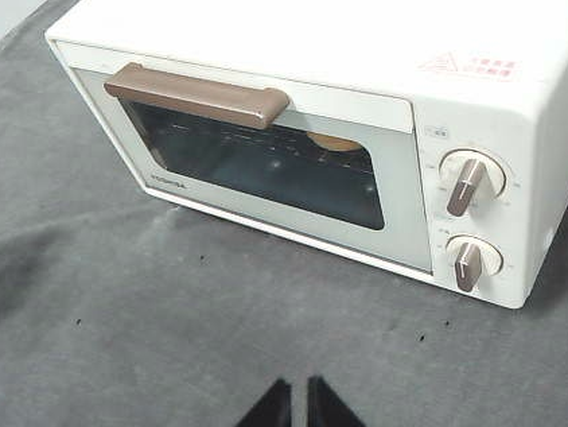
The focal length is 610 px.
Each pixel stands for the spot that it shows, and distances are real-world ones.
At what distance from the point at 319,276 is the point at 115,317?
18.6 cm

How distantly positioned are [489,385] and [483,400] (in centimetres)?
1.2

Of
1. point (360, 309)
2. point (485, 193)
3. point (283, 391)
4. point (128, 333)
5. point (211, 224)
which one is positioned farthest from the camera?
point (211, 224)

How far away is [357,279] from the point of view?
0.50m

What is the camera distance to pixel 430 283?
17.65 inches

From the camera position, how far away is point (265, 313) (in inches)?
19.62

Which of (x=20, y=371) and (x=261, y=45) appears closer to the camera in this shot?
(x=261, y=45)

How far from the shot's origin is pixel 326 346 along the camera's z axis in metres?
0.46

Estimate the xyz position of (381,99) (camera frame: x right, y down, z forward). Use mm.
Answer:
(53, -62, 335)

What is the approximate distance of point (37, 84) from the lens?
2.763ft

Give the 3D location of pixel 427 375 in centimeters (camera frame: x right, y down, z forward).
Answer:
(10.3, 11.6, 42.7)

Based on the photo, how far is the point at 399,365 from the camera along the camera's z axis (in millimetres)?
437

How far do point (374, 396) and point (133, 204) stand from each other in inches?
13.10

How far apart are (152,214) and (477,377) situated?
351mm

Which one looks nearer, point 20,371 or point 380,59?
point 380,59

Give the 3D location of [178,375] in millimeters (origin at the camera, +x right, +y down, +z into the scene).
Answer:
(-85, 129, 480)

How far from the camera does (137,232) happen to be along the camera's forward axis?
60.2 centimetres

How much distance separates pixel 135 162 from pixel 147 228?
7.0 centimetres

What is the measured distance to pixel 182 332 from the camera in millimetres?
507

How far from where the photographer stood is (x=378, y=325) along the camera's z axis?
0.46 meters

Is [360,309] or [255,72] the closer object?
[255,72]

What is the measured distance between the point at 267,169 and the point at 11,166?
407 mm

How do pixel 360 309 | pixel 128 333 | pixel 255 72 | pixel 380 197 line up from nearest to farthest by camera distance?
pixel 255 72, pixel 380 197, pixel 360 309, pixel 128 333
